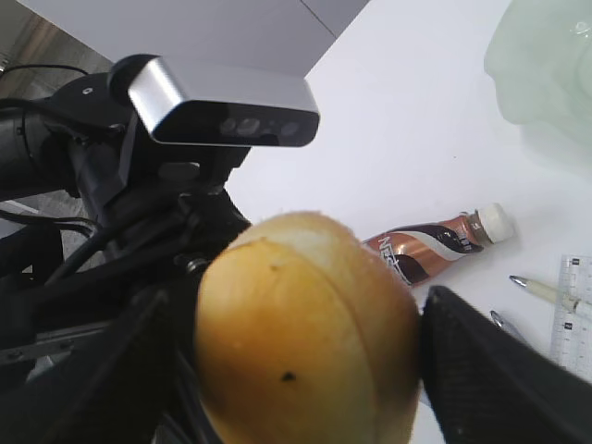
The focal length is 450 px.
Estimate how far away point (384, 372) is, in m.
0.098
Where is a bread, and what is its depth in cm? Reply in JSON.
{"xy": [307, 324], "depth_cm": 9.4}
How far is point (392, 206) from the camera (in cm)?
51.6
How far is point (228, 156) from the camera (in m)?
0.171
